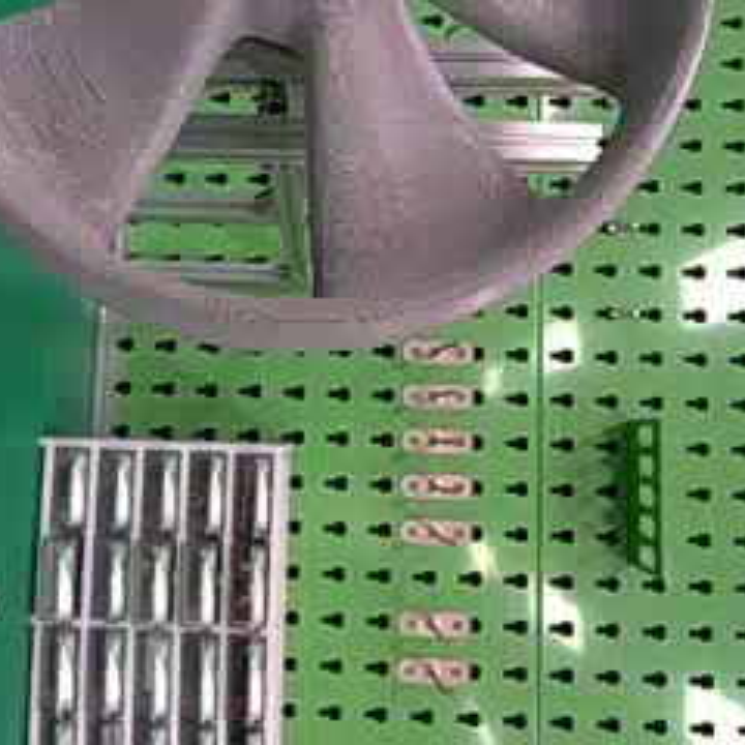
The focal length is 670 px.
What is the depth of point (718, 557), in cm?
72.4
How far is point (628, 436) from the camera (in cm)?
72.7
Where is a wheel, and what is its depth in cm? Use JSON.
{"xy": [364, 166], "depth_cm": 23.3}
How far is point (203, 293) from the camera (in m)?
0.211
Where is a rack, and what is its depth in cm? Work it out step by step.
Location: (159, 622)
Endpoints: (36, 590), (281, 598)
Apparent size = √((281 − 36)² + (598 − 590)²) = 245 px
Actual size ≈ 21.7 cm
Depth = focal length × actual size / apparent size = 670 × 21.7 / 245 = 59.3 cm
